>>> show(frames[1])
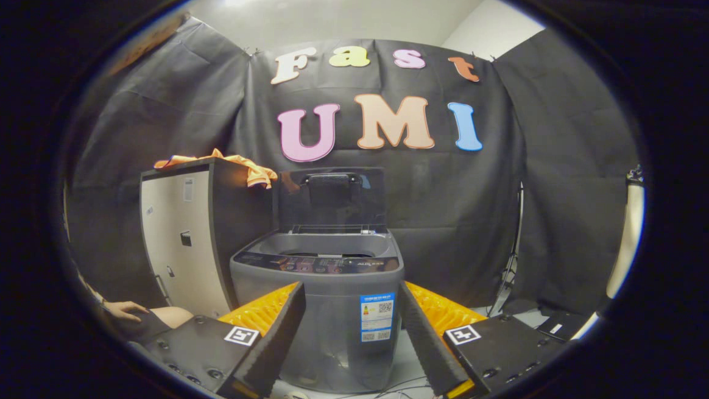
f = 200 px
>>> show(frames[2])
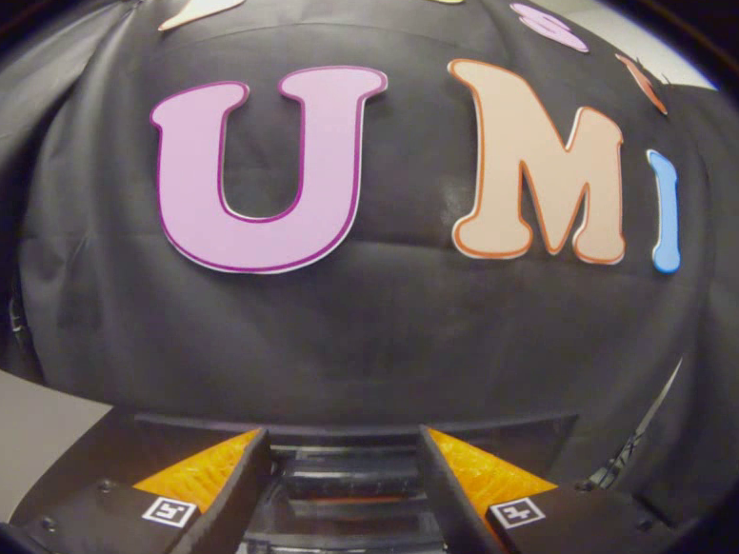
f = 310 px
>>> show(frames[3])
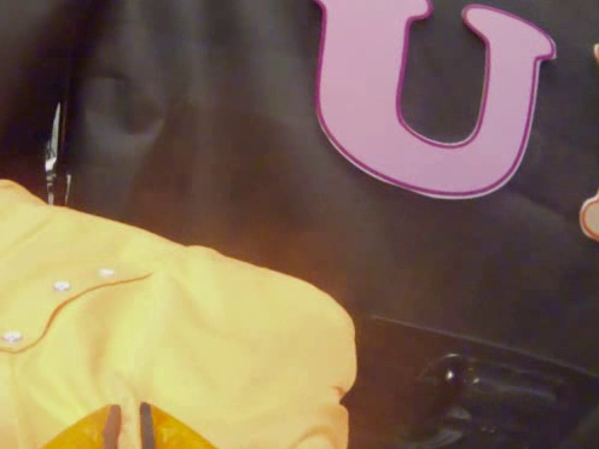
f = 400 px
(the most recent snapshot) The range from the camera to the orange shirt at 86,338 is 149 mm.
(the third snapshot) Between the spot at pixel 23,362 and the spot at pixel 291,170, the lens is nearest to the spot at pixel 23,362.
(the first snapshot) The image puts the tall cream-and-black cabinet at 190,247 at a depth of 334 mm.
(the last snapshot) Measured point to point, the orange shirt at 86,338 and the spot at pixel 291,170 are 405 mm apart.
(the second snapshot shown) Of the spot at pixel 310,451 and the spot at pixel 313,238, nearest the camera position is the spot at pixel 310,451.
